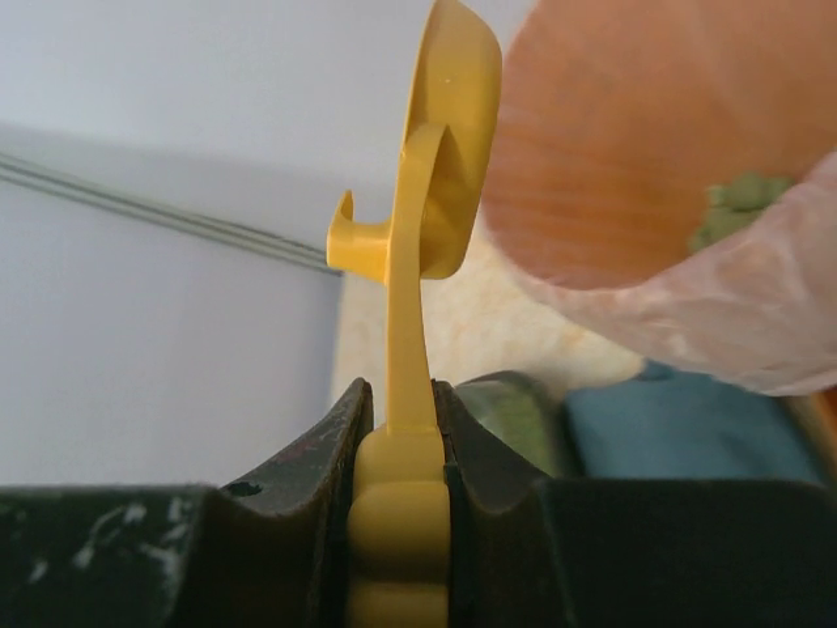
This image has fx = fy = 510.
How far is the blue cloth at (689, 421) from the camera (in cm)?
40.1
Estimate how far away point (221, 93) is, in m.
0.640
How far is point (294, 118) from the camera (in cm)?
67.9
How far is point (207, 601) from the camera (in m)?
0.030
